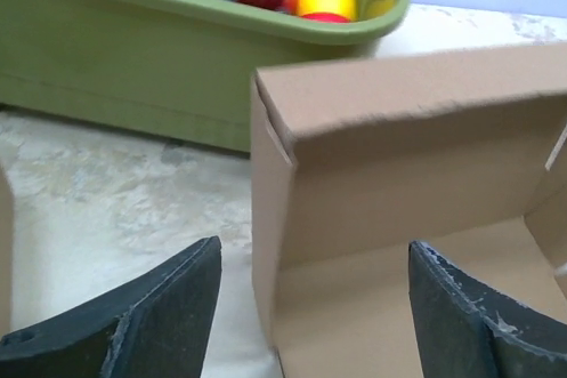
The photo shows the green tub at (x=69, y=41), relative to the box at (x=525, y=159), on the left.
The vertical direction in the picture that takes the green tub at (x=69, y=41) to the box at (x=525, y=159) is down.
